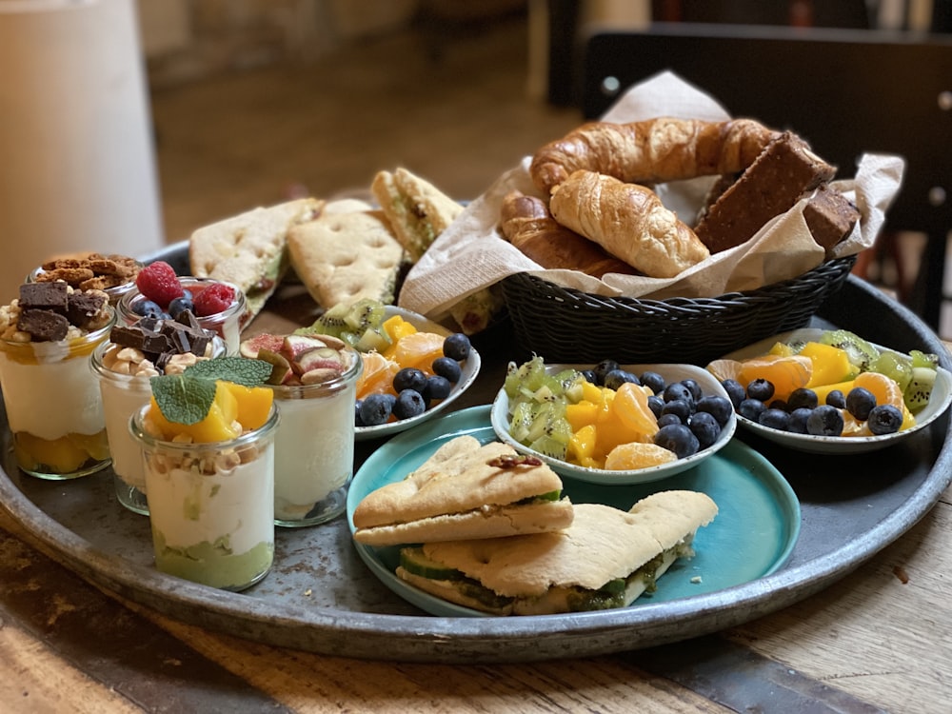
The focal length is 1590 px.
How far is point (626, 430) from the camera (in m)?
0.80
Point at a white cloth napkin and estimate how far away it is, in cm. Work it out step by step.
Pixel: (711, 277)
Opposite edges: (414, 266), (898, 189)
Apparent size = sqrt((898 - 414)**2 + (266 - 189)**2) = 490 px
Physical size ~ 28.8 cm
Depth = focal length * physical size / apparent size = 1590 * 28.8 / 490 = 93.5 cm
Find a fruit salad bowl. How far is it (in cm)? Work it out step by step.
Pixel: (622, 474)
Opposite edges: (502, 440), (736, 421)
Apparent size = sqrt((736 - 502)**2 + (440 - 421)**2) = 235 px
Physical size ~ 11.8 cm
Depth = focal length * physical size / apparent size = 1590 * 11.8 / 235 = 79.8 cm
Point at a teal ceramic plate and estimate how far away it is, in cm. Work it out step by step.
Pixel: (717, 544)
Opposite edges: (351, 490), (797, 528)
Apparent size = sqrt((797 - 351)**2 + (528 - 490)**2) = 448 px
Physical size ~ 22.2 cm
Depth = focal length * physical size / apparent size = 1590 * 22.2 / 448 = 78.8 cm
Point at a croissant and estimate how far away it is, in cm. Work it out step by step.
Pixel: (651, 149)
Opposite edges: (531, 163), (777, 132)
Apparent size = sqrt((777 - 531)**2 + (163 - 132)**2) = 248 px
Physical size ~ 15.6 cm
Depth = focal length * physical size / apparent size = 1590 * 15.6 / 248 = 100.0 cm
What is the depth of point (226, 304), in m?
0.83
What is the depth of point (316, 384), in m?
0.75
